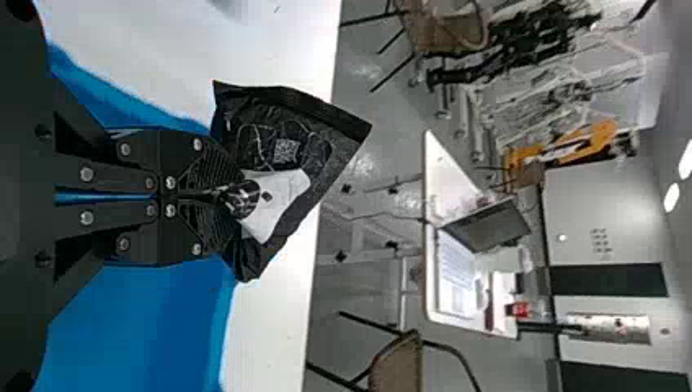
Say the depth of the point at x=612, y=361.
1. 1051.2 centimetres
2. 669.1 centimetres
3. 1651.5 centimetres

2

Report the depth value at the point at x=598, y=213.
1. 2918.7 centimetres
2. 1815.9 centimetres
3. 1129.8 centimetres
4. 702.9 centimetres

4

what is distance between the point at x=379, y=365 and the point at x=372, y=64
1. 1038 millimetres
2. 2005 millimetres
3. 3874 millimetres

2

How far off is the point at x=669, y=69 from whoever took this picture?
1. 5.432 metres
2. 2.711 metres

1

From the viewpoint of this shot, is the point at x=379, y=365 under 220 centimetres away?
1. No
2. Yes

2

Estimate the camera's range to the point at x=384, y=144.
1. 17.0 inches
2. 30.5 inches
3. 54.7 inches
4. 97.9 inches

4

